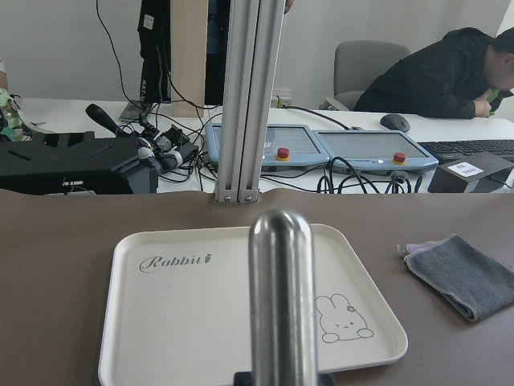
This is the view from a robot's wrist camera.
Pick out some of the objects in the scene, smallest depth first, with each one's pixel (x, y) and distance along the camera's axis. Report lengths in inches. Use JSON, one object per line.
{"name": "aluminum profile post", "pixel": [282, 301], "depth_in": 3.6}
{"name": "white rectangular tray", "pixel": [177, 310], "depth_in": 15.8}
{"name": "aluminum profile post", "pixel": [255, 26], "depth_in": 17.5}
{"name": "gray cloth", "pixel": [477, 285], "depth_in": 18.8}
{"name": "black box", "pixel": [63, 162], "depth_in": 23.2}
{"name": "black box", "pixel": [482, 172], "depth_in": 34.5}
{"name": "black keyboard", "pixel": [444, 152], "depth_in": 41.8}
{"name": "black computer mouse", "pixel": [393, 121], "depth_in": 48.4}
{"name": "gray office chair", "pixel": [357, 63], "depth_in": 75.1}

